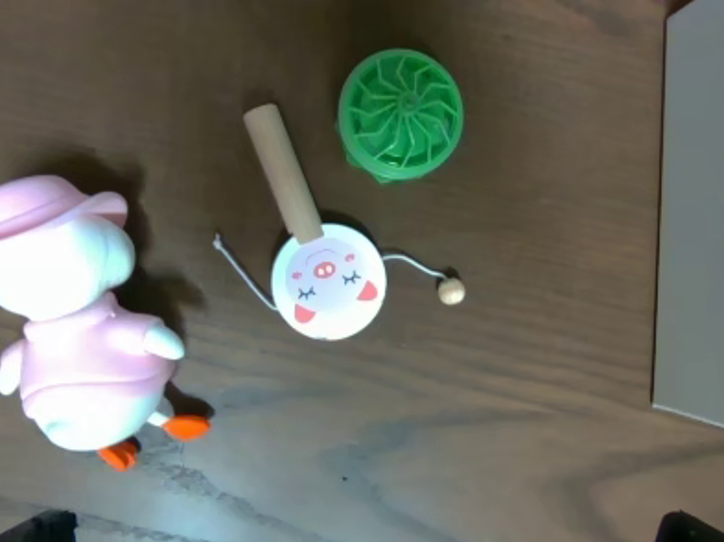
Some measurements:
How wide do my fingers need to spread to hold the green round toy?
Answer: 0.051 m or so.
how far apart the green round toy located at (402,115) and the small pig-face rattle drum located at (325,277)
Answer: That's roughly 0.073 m.
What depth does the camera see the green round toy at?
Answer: It's about 0.238 m away.
